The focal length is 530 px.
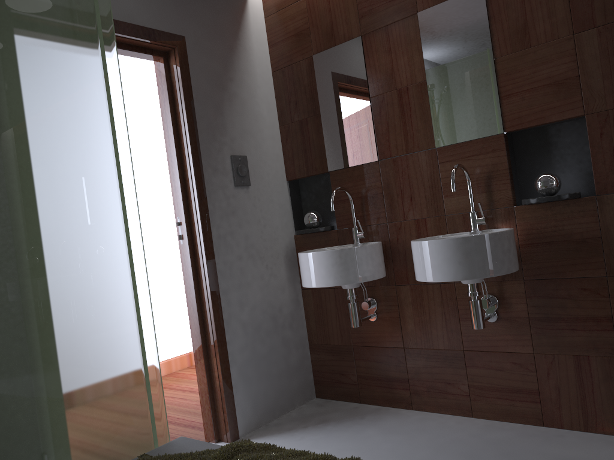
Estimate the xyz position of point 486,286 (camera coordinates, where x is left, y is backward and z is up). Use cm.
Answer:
(-79, -234, -25)

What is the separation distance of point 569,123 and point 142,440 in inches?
78.7

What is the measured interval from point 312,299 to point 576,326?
1.38 metres

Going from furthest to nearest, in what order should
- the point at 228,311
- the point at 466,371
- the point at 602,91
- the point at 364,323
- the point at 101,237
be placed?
the point at 364,323
the point at 228,311
the point at 466,371
the point at 602,91
the point at 101,237

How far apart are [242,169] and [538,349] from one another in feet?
5.41

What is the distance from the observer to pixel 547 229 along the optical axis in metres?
2.20

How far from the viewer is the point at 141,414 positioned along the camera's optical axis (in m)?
1.41

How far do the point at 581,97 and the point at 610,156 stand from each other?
0.25 metres

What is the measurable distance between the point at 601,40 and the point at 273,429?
2.25 metres

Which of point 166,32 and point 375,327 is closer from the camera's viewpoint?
point 166,32

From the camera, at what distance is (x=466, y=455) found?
2.11 m

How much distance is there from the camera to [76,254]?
4.32ft

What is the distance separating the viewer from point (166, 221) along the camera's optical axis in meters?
4.31

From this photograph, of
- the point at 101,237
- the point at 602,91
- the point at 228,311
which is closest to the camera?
the point at 101,237

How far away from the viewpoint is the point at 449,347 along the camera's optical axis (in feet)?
8.27

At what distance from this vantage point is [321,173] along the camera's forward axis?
296 centimetres

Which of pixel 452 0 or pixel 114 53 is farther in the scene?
pixel 452 0

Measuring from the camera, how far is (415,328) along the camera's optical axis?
2627 millimetres

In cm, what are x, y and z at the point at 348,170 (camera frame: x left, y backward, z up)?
(-22, -280, 31)

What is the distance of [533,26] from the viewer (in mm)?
2165

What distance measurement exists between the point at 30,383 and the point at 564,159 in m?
2.10

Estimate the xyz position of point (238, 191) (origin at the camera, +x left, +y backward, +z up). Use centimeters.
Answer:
(36, -278, 20)
